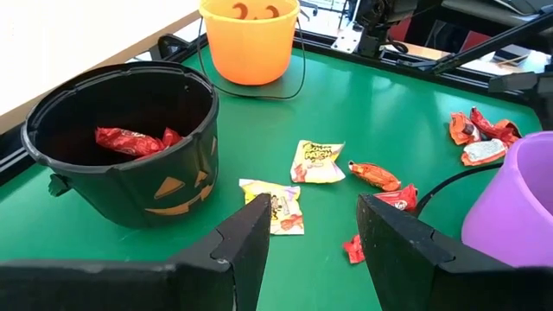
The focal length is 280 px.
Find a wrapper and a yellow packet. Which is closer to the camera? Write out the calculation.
Wrapper: at (371, 173), depth ≈ 37.6 cm
Yellow packet: at (287, 217), depth ≈ 33.8 cm
Comparison: 33.8 < 37.6
Closer: yellow packet
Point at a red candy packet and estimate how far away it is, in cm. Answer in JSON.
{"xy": [135, 143], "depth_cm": 35.4}
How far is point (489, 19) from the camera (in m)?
0.749
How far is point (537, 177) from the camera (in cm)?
30.7
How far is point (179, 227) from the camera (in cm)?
33.2
